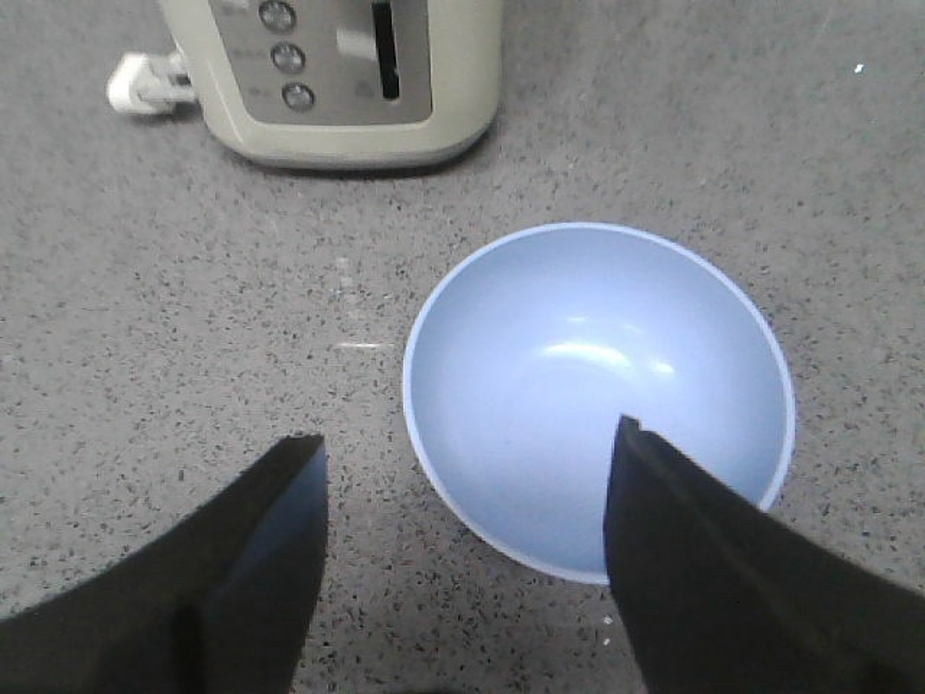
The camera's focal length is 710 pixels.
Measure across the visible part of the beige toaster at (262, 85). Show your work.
Real size: about 19.9 cm
Edge pixels: (109, 85), (500, 85)
Size in the image = 500 - 109 = 391 px
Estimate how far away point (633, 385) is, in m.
0.300
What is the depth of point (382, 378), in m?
0.309
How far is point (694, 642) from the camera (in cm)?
8.6
